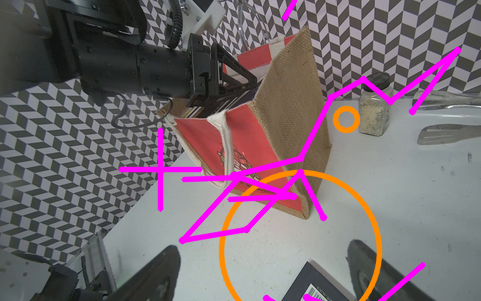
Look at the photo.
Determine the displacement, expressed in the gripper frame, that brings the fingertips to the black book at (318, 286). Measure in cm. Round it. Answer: 10 centimeters to the right / 18 centimeters down / 8 centimeters forward.
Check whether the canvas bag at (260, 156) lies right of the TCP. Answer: Yes.
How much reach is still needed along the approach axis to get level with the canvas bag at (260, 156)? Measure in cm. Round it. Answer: 15 centimeters.
